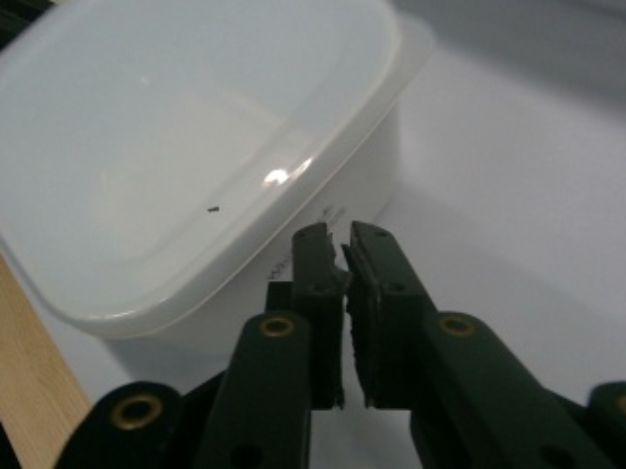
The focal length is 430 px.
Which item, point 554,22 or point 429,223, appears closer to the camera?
point 429,223

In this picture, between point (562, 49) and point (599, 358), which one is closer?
point (599, 358)

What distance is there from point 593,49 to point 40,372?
0.836 feet

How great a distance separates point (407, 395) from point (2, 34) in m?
0.19

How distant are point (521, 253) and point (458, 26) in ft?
0.34

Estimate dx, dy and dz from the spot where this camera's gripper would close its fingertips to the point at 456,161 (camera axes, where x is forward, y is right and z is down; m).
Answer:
(0.043, 0.046, -0.033)

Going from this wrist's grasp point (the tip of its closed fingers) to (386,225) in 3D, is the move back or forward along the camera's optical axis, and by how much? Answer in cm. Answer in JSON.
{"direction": "forward", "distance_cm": 4.0}

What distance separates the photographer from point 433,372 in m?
0.06

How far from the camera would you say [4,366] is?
0.18 meters

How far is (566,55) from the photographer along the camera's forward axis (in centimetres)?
16.2

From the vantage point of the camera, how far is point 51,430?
0.534ft

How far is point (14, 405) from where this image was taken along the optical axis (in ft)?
0.57

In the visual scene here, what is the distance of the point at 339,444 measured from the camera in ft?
0.42

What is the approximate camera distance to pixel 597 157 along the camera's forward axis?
0.472ft

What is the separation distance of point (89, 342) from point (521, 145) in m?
0.18

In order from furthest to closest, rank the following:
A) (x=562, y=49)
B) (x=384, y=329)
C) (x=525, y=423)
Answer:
(x=562, y=49) → (x=384, y=329) → (x=525, y=423)

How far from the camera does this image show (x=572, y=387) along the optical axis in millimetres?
119

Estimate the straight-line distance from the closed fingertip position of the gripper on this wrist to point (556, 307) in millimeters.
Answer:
70

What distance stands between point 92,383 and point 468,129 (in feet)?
0.56

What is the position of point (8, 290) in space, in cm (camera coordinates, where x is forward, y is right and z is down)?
(19.8, -14.5, 2.7)

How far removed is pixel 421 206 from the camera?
0.499ft

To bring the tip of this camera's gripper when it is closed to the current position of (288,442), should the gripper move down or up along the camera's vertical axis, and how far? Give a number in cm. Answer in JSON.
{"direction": "down", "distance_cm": 1.7}

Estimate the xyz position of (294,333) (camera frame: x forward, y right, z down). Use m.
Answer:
(0.068, -0.003, 0.016)

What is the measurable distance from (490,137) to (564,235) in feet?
0.14

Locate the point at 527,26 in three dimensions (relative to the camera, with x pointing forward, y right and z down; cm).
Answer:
(17.2, 8.6, -8.4)

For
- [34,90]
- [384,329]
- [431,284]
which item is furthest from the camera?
[431,284]
